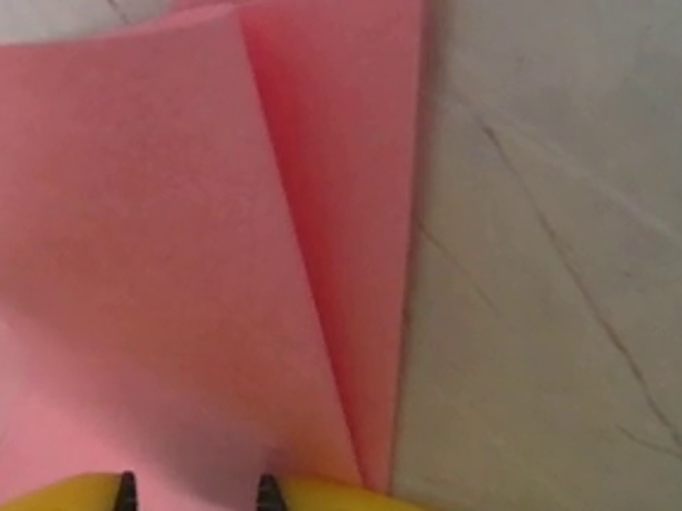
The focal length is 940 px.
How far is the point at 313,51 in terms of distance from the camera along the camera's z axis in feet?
0.236

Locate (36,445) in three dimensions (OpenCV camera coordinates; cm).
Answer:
(-3.6, 2.3, 11.0)

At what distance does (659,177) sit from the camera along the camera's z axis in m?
0.066

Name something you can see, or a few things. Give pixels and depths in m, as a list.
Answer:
- tabletop [676, 68]: 0.062 m

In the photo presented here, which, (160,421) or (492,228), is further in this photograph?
(160,421)

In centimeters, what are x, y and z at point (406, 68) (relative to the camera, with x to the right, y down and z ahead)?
(0.5, -1.4, 7.0)

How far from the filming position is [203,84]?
0.075 metres

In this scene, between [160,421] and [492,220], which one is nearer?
[492,220]

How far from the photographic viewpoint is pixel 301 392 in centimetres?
8.5

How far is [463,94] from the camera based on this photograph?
0.228 feet

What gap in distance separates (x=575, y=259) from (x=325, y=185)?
19 mm

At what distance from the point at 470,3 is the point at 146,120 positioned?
29mm

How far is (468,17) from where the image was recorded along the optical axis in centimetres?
6.7

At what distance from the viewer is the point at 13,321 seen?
0.329 ft

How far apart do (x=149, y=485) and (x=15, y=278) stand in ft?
0.087

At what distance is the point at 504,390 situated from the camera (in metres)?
0.078

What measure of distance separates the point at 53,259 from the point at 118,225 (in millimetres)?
10
